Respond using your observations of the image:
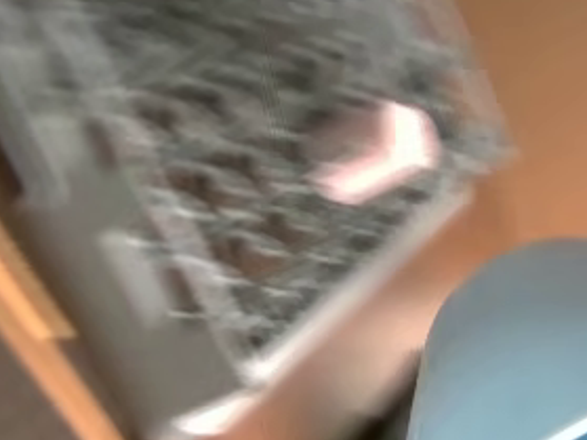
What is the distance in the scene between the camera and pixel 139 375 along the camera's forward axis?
413mm

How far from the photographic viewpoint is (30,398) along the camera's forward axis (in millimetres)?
387

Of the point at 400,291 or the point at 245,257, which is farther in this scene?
the point at 400,291

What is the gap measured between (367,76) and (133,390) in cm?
42.1

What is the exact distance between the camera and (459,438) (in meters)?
0.077

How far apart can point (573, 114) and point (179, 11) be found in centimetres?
55.5

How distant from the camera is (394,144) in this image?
1.814ft

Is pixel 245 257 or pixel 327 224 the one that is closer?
pixel 245 257

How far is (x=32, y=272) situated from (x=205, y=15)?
0.860ft

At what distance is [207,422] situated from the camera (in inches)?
16.73

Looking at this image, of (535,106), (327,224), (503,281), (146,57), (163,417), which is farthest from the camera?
(535,106)

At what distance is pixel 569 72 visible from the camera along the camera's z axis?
849 mm

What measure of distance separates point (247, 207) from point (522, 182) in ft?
1.776

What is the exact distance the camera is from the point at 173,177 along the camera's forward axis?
50.0 centimetres

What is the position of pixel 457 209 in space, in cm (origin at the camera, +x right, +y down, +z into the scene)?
(20.8, -1.3, 84.4)

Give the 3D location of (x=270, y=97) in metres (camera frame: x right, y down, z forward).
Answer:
(-0.017, -0.103, 0.597)

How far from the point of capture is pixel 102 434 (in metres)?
0.408

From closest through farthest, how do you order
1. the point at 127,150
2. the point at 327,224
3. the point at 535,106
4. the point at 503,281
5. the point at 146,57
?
the point at 503,281, the point at 127,150, the point at 146,57, the point at 327,224, the point at 535,106

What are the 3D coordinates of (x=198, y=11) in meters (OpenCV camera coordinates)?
(-0.072, -0.164, 0.565)

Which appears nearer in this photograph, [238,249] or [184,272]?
[184,272]

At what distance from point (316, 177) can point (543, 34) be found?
1.445ft

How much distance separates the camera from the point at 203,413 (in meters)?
0.409

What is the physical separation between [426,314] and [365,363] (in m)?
0.131
